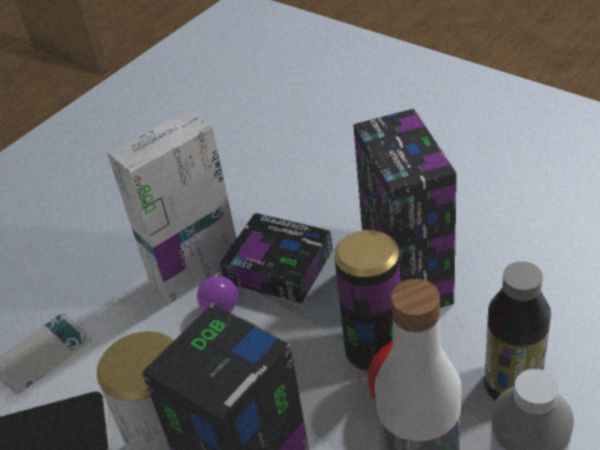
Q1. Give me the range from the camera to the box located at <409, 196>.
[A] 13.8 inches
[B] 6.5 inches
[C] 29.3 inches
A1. C

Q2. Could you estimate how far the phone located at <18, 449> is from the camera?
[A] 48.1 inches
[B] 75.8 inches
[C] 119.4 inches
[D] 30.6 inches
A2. D

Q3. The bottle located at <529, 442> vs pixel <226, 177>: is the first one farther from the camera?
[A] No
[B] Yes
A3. A

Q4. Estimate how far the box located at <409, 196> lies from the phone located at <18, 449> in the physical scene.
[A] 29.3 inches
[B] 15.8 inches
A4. B

